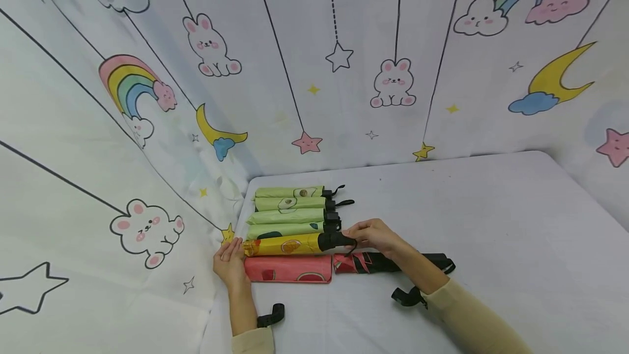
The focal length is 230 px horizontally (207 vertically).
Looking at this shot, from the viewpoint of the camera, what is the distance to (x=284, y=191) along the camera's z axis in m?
0.767

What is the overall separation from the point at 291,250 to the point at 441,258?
0.361 meters

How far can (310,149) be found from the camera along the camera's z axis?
0.783 m

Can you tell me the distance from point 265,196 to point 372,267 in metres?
0.406

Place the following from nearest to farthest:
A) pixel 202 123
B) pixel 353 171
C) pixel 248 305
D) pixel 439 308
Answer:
1. pixel 439 308
2. pixel 248 305
3. pixel 202 123
4. pixel 353 171

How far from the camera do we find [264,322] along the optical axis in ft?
1.641

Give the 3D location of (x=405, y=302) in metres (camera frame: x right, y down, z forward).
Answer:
(0.189, 0.283, 0.470)

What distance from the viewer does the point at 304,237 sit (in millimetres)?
569

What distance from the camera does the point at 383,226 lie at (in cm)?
52.2

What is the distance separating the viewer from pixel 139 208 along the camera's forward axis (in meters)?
0.396

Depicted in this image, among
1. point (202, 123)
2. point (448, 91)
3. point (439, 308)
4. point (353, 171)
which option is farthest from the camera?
point (353, 171)

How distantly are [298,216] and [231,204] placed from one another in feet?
0.804

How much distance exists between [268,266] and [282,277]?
0.047 meters

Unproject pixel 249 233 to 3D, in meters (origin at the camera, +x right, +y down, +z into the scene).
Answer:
(-0.187, 0.185, 0.681)

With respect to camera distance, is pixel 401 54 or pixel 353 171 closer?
pixel 401 54

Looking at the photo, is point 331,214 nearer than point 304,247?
No

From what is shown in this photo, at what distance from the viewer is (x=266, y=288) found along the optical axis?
0.586m

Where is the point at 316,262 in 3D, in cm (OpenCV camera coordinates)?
(0.9, 23.9, 58.1)

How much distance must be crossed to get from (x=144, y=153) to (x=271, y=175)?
50.0 cm

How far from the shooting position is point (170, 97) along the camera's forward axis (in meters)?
0.540

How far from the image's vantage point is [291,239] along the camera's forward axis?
0.583m

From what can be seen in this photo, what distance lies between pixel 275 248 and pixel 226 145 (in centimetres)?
41.7

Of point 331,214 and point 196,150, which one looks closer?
point 196,150
